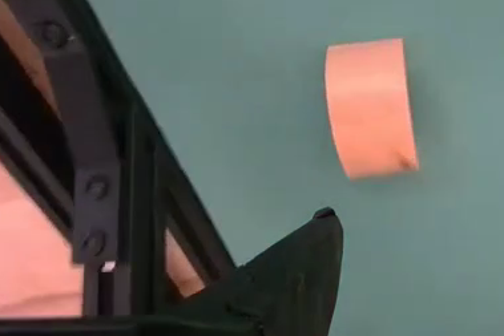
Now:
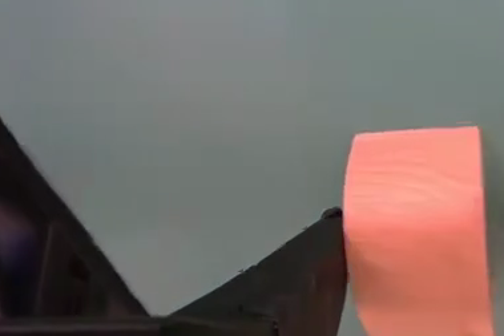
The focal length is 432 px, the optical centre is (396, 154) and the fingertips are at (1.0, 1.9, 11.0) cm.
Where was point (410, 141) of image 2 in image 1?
[364, 48]
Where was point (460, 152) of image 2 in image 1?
[392, 58]
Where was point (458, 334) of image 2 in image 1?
[396, 162]
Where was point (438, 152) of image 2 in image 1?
[380, 54]
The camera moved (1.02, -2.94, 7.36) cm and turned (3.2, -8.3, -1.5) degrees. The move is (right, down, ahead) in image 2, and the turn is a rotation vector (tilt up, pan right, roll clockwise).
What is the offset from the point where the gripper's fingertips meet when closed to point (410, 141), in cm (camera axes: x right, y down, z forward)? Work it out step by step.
Match in image 1: (364, 48)
Lens distortion: small
Without the rotation = (364, 48) rotated by (-3.2, 8.3, 1.5) degrees = (429, 73)
Disparity in y = 73 − 141 = -68 px
Pixels from centre = 73 − 154 = -81 px
Depth = (focal length × move down − pixels from centre × move ahead) ÷ disparity = (432 × (-2.94) − (-81) × 7.36) ÷ (-68) = (-1270.08 − (-596.16)) ÷ (-68) = -673.92 ÷ (-68) = 9.9 cm
Right of the camera = (x − centre x) × depth ÷ focal length = (410 − 396) × 9.9 ÷ 432 = 0.3 cm
Down from the camera = (y − centre y) × depth ÷ focal length = (141 − 154) × 9.9 ÷ 432 = -0.3 cm
Offset = (right, down, depth) − fingertips = (0.3, -0.3, 9.9) − (1.0, 1.9, 11.0) = (-0.7, -2.2, -1.1) cm
Between the fingers? no
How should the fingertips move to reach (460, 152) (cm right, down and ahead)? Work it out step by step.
Match in image 1: (392, 58)
Lens distortion: small
Without the rotation = (392, 58) rotated by (-3.2, 8.3, 1.5) degrees = (457, 83)
Disparity in y = 83 − 152 = -69 px
Pixels from centre = 83 − 154 = -71 px
Depth = (focal length × move down − pixels from centre × move ahead) ÷ disparity = (432 × (-2.94) − (-71) × 7.36) ÷ (-69) = (-1270.08 − (-522.56)) ÷ (-69) = -747.52 ÷ (-69) = 10.8 cm
Right of the camera = (x − centre x) × depth ÷ focal length = (460 − 396) × 10.8 ÷ 432 = 1.6 cm
Down from the camera = (y − centre y) × depth ÷ focal length = (152 − 154) × 10.8 ÷ 432 = -0.1 cm
Offset = (right, down, depth) − fingertips = (1.6, -0.1, 10.8) − (1.0, 1.9, 11.0) = (0.6, -2.0, -0.2) cm
Between the fingers? no
